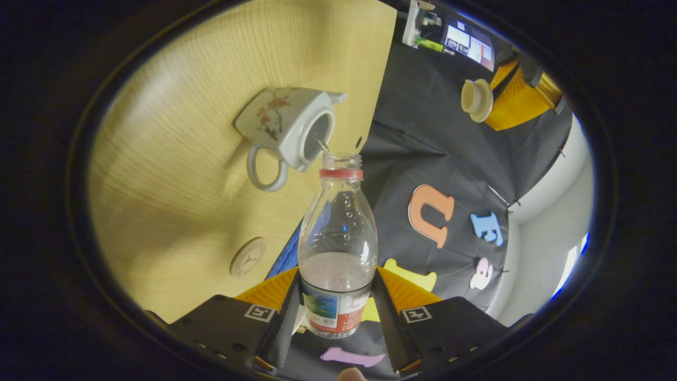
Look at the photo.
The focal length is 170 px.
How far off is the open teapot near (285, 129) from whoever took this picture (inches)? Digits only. 3.0
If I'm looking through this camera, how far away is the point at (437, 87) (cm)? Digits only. 65.4
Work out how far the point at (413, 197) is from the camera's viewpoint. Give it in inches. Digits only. 29.2
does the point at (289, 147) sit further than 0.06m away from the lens Yes.
